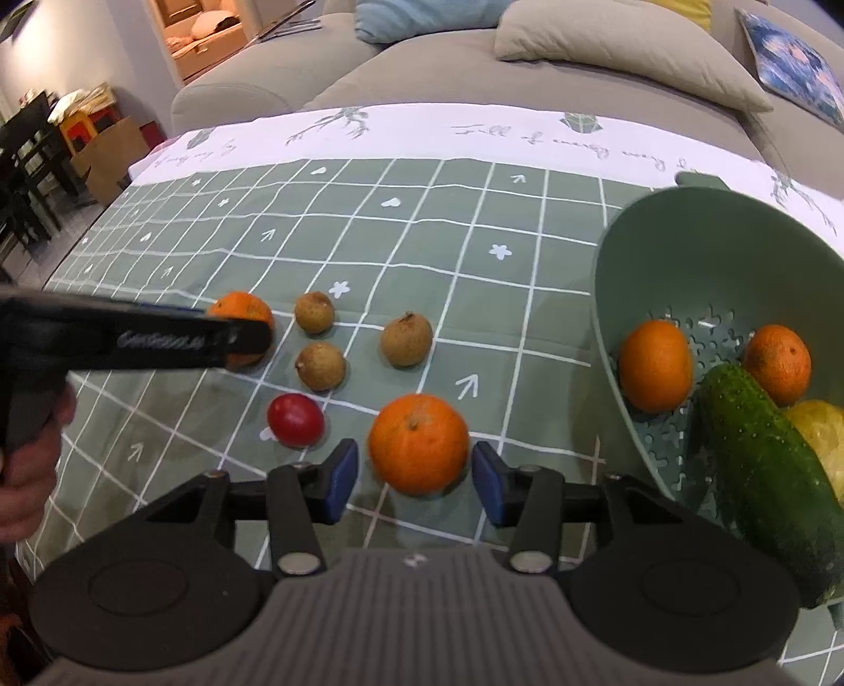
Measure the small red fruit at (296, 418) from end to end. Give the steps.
Physical size ≈ 2.8 cm
Edges: (296, 393), (296, 449)
Size in the image = 449 - 393 = 56 px
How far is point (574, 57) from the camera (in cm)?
42.7
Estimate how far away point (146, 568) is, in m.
0.045
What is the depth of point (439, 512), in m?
0.168
